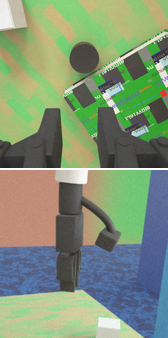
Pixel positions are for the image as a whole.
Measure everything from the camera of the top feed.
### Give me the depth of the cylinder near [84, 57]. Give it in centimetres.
approximately 20.6 centimetres

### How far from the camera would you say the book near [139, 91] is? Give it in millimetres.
approximately 225 millimetres

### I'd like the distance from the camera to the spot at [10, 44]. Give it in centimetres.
approximately 22.2 centimetres

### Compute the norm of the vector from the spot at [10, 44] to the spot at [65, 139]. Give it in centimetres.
approximately 15.5 centimetres

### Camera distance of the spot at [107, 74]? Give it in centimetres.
approximately 21.6 centimetres

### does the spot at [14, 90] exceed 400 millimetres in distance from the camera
no

